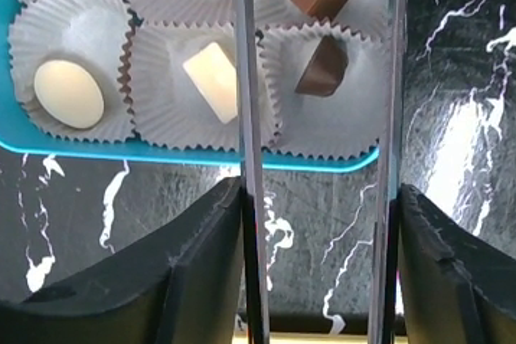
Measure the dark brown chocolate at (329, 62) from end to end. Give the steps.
Physical size ≈ 2.7 cm
Endpoints: (313, 95), (339, 43)
Size in the image = sqrt((339 - 313)^2 + (95 - 43)^2) = 58 px
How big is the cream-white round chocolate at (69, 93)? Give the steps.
Physical size ≈ 4.0 cm
Endpoints: (41, 65), (97, 121)
Size in the image = sqrt((97 - 41)^2 + (121 - 65)^2) = 79 px
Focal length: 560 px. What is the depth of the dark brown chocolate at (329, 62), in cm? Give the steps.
Distance = focal length * physical size / size in the image = 560 * 2.7 / 58 = 26.1 cm
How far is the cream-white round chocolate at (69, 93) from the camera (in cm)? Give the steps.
Distance = focal length * physical size / size in the image = 560 * 4.0 / 79 = 28.4 cm
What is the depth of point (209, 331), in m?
0.10
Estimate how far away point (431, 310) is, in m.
0.10
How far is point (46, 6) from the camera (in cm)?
26.8
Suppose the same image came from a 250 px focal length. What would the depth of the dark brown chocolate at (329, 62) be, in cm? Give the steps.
Distance = focal length * physical size / size in the image = 250 * 2.7 / 58 = 11.6 cm
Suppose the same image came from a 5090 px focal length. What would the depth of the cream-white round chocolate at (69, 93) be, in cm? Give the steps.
Distance = focal length * physical size / size in the image = 5090 * 4.0 / 79 = 257.7 cm
